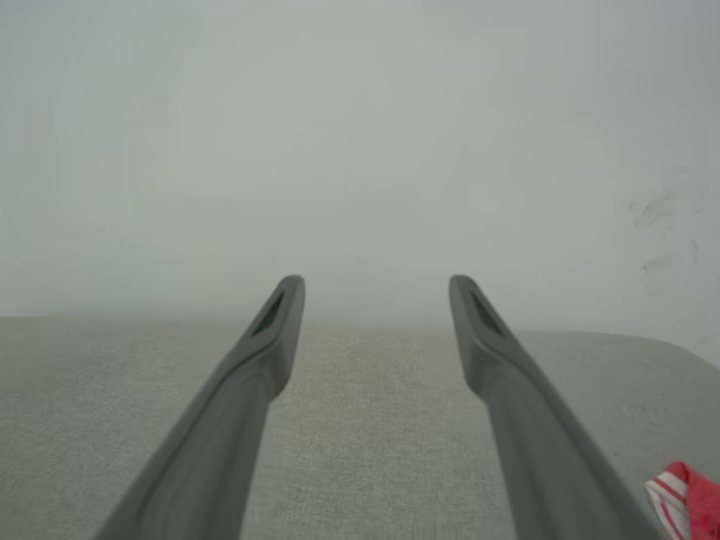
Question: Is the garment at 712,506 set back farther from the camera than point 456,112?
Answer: No

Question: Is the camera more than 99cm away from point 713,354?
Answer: No

